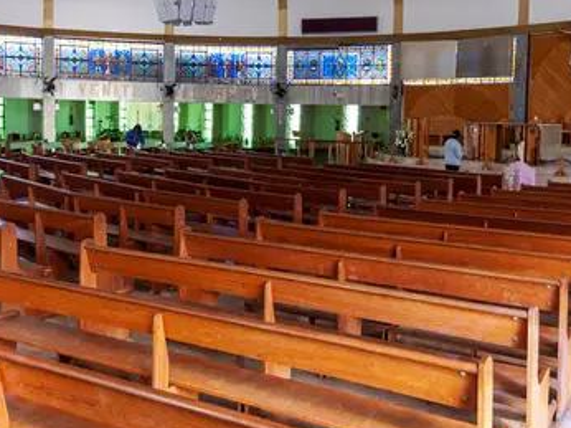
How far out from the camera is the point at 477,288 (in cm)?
333

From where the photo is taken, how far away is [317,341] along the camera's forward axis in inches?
89.0

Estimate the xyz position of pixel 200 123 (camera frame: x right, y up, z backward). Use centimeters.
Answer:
(-314, 335, -2540)

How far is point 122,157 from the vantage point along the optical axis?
37.2ft

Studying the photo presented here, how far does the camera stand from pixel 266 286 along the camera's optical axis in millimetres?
3065

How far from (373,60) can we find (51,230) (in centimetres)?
1566

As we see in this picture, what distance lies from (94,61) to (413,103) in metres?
9.54

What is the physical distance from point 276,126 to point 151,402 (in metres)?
20.2

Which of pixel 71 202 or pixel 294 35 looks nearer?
pixel 71 202

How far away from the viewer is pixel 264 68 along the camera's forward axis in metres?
21.4

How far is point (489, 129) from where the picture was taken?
15.5m

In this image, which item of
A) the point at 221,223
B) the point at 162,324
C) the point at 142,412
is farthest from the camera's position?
the point at 221,223

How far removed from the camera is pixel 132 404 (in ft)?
6.00

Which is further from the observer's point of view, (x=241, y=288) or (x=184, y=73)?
(x=184, y=73)

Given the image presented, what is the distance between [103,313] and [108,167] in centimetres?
848

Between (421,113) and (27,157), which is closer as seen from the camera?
(27,157)

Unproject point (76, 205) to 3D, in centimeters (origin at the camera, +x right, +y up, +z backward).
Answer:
(-167, 7, -552)

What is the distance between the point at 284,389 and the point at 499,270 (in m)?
1.80

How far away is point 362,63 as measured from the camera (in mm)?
20631

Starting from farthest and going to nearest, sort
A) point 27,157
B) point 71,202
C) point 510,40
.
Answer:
1. point 510,40
2. point 27,157
3. point 71,202

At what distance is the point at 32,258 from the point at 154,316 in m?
3.67

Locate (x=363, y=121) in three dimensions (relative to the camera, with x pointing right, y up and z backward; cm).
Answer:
(261, 310, -2317)

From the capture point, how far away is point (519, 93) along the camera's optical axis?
18.1 metres
